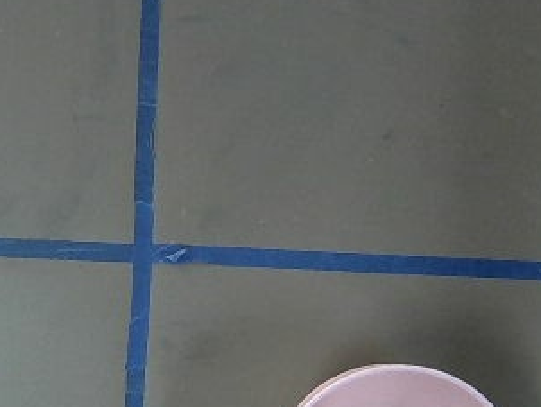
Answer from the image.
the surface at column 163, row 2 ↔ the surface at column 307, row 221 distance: 5.2 inches.
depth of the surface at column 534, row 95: 17.7 inches.
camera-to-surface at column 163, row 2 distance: 16.7 inches.
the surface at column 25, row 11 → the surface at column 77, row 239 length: 4.6 inches.
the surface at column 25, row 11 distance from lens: 16.3 inches.
